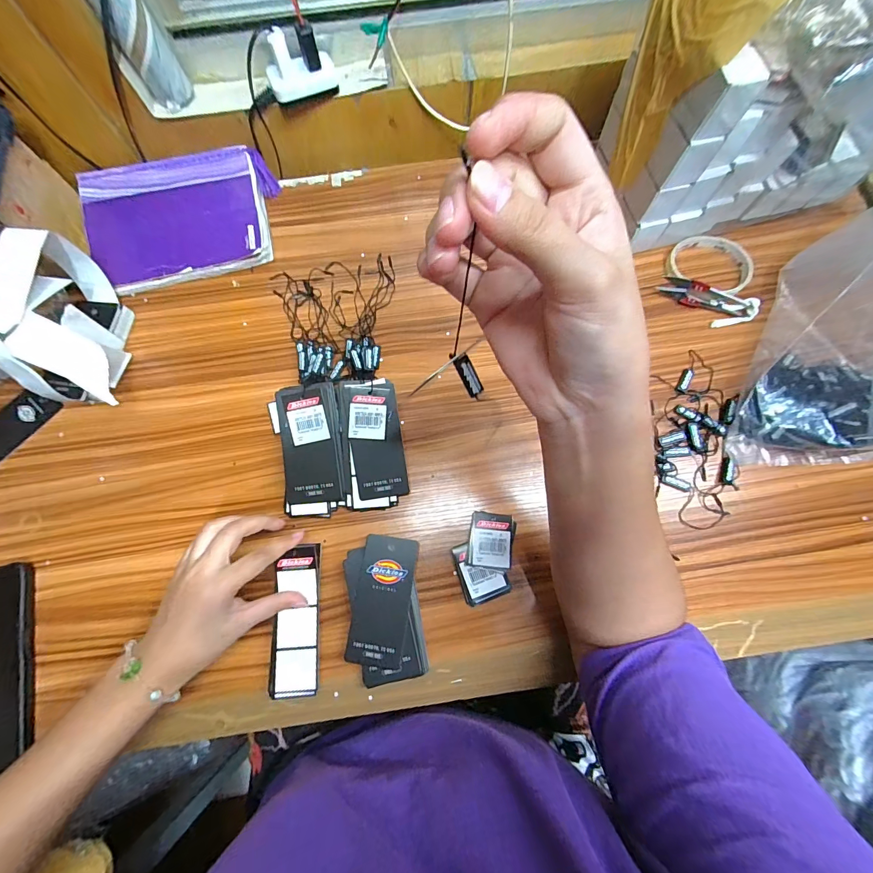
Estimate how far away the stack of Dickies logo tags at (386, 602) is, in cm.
34.1
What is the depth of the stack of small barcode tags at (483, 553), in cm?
35.2
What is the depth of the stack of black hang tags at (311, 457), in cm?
35.8
